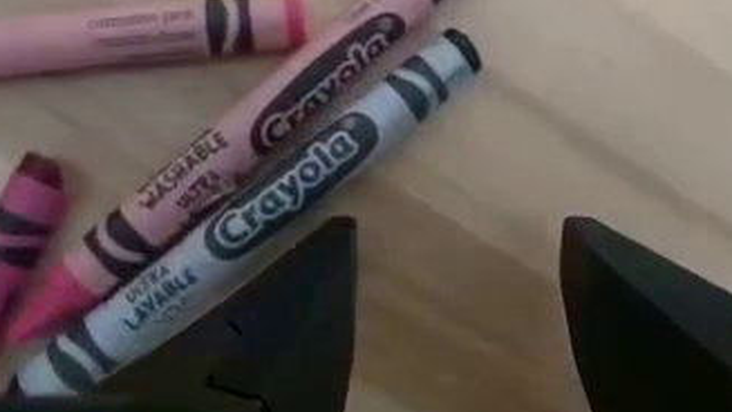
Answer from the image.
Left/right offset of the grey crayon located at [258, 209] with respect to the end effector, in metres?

left 0.03 m

